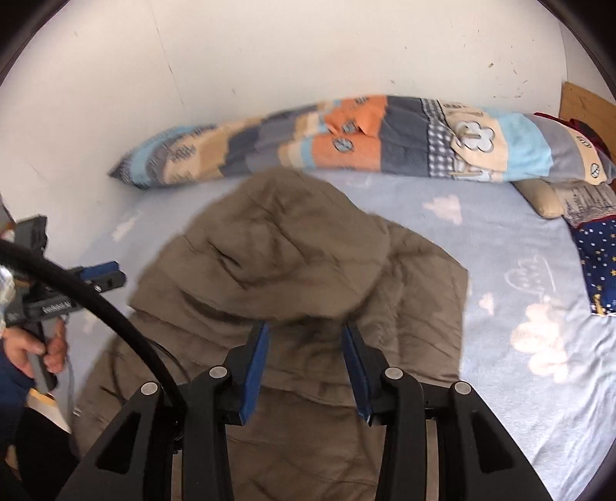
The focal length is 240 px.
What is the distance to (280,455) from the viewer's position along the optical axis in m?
0.16

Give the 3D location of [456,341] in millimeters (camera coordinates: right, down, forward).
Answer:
(152, 76, 193)

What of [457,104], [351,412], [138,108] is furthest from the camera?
[138,108]

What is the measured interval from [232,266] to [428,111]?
26.90 inches

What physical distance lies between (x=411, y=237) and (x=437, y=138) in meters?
0.32

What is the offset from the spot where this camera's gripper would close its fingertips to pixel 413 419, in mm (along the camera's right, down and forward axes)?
(31, 8, -77)

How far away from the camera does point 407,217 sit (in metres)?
0.42

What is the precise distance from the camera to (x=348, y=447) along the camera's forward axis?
0.16m

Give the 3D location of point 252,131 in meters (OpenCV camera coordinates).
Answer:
(-0.156, -0.404, 0.624)

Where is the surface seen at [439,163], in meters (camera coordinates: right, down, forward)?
(0.316, -0.237, 0.450)

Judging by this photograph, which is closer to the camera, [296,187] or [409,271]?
[409,271]

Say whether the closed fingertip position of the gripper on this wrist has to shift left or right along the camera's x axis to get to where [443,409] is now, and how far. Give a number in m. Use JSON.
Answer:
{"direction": "right", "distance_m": 0.047}

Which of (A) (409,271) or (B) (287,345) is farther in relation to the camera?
(A) (409,271)

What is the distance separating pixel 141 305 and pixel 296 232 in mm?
254

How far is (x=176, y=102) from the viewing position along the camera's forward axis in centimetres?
96.9

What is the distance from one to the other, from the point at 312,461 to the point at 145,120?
138.9 centimetres

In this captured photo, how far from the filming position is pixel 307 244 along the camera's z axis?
0.25 meters

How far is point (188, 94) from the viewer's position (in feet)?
3.03

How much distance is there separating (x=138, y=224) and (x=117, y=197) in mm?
345

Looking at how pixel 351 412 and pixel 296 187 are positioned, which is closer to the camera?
pixel 351 412

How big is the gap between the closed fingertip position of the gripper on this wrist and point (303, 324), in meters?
0.09

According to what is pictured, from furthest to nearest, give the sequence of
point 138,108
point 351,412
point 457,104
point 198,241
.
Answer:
1. point 138,108
2. point 457,104
3. point 198,241
4. point 351,412

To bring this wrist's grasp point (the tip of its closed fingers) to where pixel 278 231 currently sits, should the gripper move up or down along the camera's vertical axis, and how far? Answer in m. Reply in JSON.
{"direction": "up", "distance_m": 0.077}

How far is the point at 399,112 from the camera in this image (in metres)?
0.47

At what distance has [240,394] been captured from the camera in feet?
0.23

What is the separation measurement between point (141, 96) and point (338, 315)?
4.446 ft

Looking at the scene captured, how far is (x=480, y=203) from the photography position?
0.40 metres
